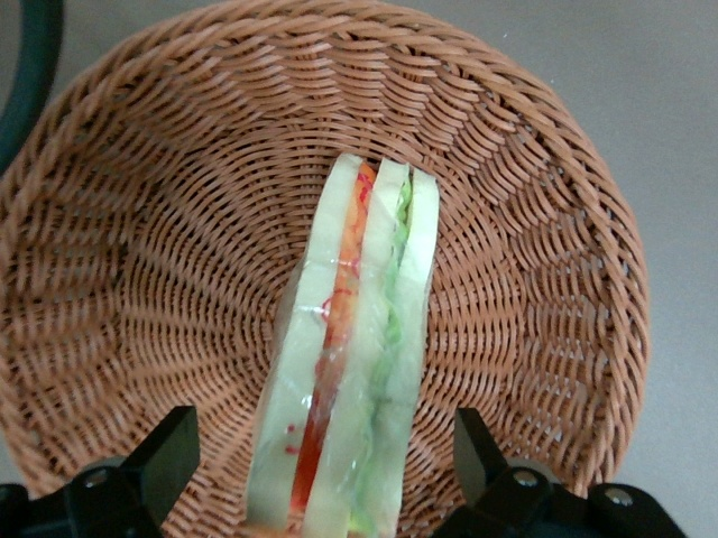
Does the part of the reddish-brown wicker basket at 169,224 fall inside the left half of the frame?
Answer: yes
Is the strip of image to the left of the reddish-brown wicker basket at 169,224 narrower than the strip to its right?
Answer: yes
